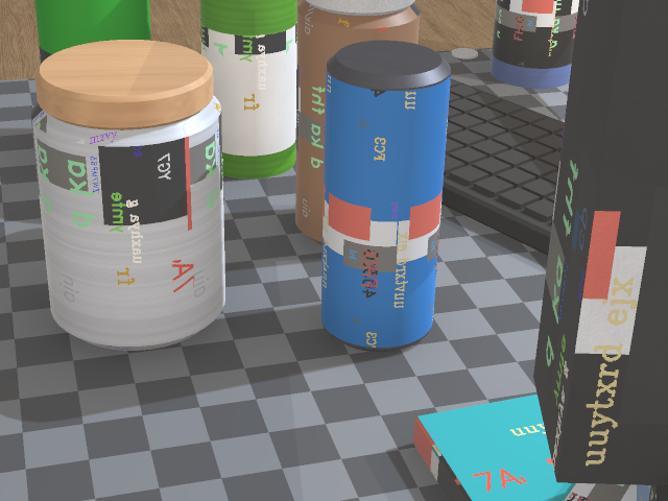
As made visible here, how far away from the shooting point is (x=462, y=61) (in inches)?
35.87

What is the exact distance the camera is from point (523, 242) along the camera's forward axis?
65.0cm

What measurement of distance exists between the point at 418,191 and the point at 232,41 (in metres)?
0.208

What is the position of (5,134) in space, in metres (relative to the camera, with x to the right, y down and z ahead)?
(-0.207, -0.074, 0.766)

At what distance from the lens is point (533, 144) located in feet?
2.394

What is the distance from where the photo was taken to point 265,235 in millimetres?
653

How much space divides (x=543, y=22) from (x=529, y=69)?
35mm

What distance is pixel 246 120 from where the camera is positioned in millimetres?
698

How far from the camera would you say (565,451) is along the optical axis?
0.350m

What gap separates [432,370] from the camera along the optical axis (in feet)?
1.779

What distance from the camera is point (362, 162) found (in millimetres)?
507

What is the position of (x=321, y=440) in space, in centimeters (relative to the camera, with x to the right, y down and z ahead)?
(-0.5, 7.8, 49.5)

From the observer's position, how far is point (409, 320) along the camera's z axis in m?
0.546

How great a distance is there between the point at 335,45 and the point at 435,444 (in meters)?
0.210

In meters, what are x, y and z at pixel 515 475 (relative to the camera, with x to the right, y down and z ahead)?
(0.069, 0.085, 0.457)

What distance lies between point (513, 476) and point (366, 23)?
0.235 meters
